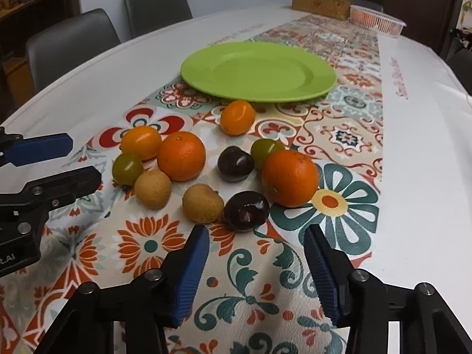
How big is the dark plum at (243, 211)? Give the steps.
True span ≈ 3.0 cm
Opposite edges: (223, 211), (269, 211)
Span in the image = 269 - 223 = 46 px
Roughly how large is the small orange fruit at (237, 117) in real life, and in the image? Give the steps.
True span ≈ 3.6 cm
Opposite edges: (221, 130), (252, 107)
Span in the image = √((252 - 221)² + (130 - 107)²) = 39 px
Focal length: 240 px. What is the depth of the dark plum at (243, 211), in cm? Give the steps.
Distance from the camera = focal length × true span / span in the image = 240 × 3.0 / 46 = 15.7 cm
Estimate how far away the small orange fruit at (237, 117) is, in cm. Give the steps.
Distance from the camera = focal length × true span / span in the image = 240 × 3.6 / 39 = 22.2 cm
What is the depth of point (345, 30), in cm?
66.5
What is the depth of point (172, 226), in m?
0.157
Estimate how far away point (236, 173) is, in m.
0.176
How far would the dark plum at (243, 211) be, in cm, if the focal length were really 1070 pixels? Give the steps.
Distance from the camera = focal length × true span / span in the image = 1070 × 3.0 / 46 = 69.8 cm
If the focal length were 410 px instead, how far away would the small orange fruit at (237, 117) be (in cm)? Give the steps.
Distance from the camera = focal length × true span / span in the image = 410 × 3.6 / 39 = 37.8 cm
